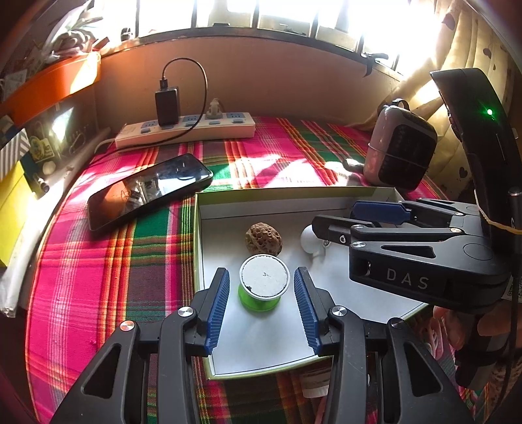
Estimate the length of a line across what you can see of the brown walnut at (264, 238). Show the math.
True size: about 3.0 cm
Edge pixels: (244, 237), (282, 239)
Size in the image = sqrt((282 - 244)^2 + (239 - 237)^2) = 38 px
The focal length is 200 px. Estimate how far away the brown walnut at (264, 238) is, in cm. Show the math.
Distance = focal length * true size / size in the image = 200 * 3.0 / 38 = 15.8 cm
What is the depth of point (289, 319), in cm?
14.0
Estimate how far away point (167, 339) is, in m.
0.06
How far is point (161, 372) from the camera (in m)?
0.04
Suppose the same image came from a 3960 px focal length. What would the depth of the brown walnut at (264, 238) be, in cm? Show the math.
Distance = focal length * true size / size in the image = 3960 * 3.0 / 38 = 312.6 cm
